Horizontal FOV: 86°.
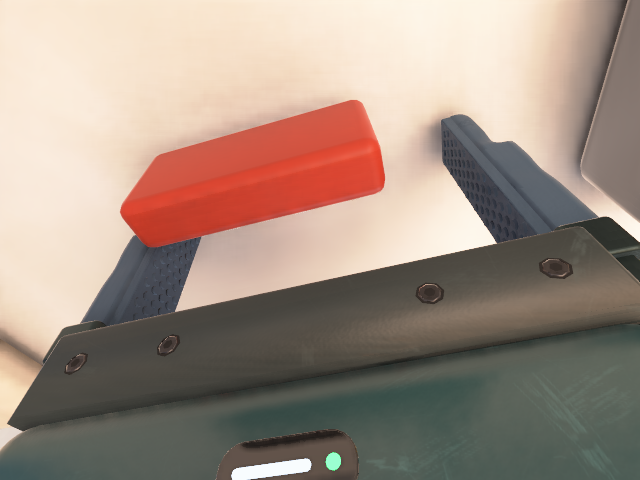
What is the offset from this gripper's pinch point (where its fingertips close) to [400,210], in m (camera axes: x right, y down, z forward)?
(0.044, 0.014, 0.023)

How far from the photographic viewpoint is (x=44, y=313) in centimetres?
21.3

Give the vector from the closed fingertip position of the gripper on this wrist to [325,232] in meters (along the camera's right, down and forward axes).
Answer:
(0.006, 0.025, 0.030)

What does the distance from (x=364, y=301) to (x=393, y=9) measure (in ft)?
0.35

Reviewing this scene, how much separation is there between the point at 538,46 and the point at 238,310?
142mm

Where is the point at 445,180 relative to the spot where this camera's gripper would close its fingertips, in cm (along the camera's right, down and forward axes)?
(6.3, 0.0, 1.2)

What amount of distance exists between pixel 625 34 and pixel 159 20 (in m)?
0.16

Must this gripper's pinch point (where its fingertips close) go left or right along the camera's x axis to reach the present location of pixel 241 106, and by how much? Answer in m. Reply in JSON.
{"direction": "left", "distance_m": 0.028}

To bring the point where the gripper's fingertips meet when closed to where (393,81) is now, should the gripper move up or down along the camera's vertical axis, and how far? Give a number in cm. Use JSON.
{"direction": "up", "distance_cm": 3.3}

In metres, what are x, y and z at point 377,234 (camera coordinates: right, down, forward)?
(0.031, -0.003, 0.182)

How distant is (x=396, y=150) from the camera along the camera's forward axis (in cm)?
15.1

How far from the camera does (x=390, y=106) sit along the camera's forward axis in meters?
0.14

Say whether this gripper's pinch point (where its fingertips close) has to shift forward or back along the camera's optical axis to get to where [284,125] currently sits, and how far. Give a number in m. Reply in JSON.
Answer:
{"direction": "back", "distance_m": 0.036}

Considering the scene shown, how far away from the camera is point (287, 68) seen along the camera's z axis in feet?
0.42

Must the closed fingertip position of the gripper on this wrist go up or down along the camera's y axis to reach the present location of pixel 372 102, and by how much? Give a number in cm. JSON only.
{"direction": "up", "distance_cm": 2.7}

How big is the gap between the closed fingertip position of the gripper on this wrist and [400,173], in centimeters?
4.1

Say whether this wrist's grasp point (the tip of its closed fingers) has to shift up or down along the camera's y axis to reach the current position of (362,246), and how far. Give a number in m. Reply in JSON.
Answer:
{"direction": "down", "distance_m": 0.032}

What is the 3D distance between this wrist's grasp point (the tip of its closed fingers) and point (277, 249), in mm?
54

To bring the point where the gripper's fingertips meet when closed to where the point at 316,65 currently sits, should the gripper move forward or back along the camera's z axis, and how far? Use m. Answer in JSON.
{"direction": "back", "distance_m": 0.022}

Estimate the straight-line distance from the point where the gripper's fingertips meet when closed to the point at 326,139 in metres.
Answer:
0.05
